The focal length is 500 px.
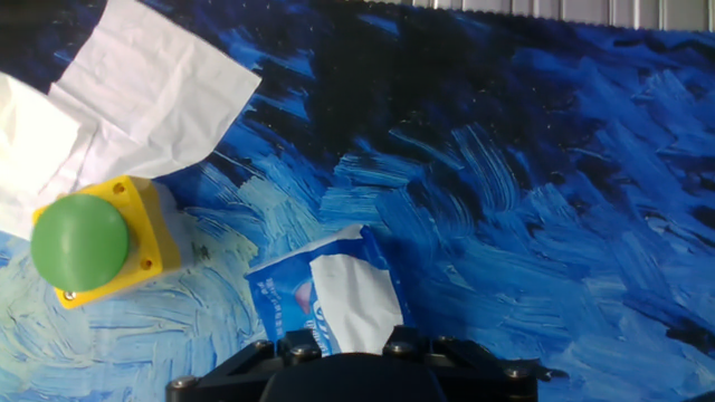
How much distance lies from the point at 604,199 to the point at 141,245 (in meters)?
0.334

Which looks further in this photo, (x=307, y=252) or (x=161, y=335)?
(x=161, y=335)

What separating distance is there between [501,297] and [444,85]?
0.557ft

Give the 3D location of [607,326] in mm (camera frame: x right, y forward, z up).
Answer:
(184, 378, -97)

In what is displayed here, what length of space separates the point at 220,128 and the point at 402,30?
0.165 meters

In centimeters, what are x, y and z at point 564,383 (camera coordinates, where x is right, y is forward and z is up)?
(15.1, 37.5, -13.8)

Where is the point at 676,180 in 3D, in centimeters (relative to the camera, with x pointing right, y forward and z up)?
(24.1, 38.7, 1.2)

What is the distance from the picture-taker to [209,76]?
404 millimetres

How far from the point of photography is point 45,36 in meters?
0.411

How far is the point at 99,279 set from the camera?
0.306 metres

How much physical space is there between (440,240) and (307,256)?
106mm

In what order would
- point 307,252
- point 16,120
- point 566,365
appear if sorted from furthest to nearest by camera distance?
point 16,120, point 566,365, point 307,252

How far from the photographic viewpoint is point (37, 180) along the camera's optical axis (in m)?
0.397

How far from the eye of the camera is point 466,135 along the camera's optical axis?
0.394m

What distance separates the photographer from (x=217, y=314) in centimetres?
38.5

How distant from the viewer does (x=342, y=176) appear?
0.394 metres

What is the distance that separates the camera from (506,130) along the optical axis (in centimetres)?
39.4

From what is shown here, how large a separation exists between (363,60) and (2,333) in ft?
1.145

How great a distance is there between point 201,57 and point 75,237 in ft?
0.574

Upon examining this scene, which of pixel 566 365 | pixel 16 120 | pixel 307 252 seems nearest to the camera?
pixel 307 252

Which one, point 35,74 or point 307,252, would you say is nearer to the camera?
point 307,252

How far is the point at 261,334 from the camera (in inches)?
15.05
